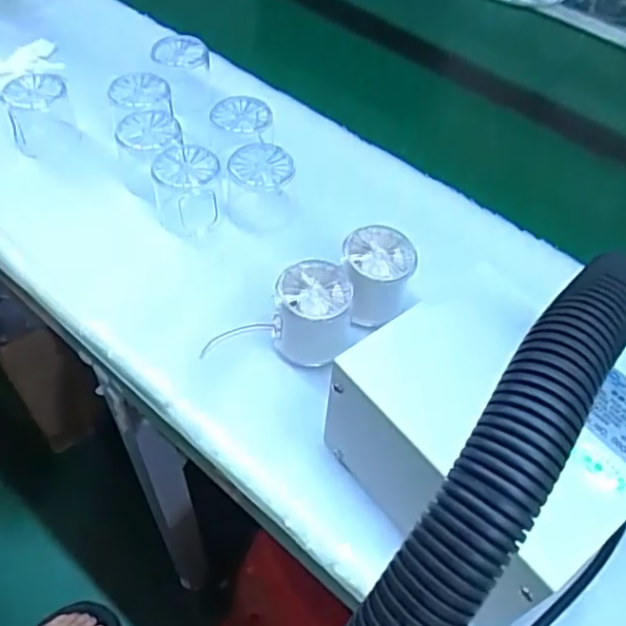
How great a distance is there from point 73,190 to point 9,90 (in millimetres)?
111

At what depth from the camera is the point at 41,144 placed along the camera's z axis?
614 mm

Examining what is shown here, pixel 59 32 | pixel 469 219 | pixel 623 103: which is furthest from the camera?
pixel 623 103

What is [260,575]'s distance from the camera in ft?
2.365

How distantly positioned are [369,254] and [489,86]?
0.501m

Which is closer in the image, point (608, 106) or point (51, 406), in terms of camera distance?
point (51, 406)

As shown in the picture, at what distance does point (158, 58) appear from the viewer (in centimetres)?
61.9

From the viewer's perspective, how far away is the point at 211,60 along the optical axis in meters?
0.706

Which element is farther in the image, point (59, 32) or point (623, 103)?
point (623, 103)

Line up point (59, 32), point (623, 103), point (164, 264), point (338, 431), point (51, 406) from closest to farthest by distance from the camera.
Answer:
point (338, 431) → point (164, 264) → point (59, 32) → point (51, 406) → point (623, 103)

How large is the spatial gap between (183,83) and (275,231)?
213mm

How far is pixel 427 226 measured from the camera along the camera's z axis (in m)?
0.625

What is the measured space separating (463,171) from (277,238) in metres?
0.553

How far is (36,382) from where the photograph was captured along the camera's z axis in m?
0.984

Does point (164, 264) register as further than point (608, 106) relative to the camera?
No

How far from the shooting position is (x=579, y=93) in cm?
130.8

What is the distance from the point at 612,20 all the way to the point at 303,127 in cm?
53.5

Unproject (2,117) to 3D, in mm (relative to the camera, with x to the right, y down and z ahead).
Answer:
(-312, -196, 638)

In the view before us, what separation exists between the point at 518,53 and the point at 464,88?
0.428 meters

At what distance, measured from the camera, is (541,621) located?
0.361 m

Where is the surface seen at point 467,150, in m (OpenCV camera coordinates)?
(0.239, -0.251, 0.984)

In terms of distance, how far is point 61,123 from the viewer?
2.084 feet

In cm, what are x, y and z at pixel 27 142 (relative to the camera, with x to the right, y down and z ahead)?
(-27.3, -16.3, 60.7)
